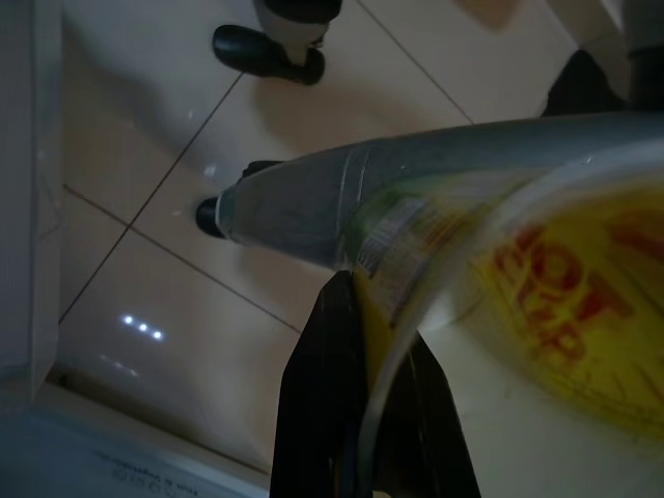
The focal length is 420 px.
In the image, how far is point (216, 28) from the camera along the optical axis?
65.6 cm

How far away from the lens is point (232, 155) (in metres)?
0.69

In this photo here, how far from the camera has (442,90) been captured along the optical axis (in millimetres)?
833

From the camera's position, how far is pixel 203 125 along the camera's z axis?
26.19 inches

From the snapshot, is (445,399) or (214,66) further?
(214,66)

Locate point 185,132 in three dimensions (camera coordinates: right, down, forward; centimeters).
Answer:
(-22.6, -18.1, 65.6)

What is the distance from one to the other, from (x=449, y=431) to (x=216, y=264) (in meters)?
0.67

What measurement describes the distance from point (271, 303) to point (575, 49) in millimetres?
907

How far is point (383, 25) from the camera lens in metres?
0.77

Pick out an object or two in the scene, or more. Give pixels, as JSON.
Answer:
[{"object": "yellow-printed cup", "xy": [540, 312]}]

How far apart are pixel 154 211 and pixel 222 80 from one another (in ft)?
0.77

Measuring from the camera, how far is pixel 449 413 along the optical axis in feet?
0.22

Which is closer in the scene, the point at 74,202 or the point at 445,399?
the point at 445,399

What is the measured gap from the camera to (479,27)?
85.7 cm

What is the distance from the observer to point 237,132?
2.246 ft

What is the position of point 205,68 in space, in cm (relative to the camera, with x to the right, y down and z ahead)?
(-19.4, -28.1, 65.7)

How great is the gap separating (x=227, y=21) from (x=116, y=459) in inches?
25.85
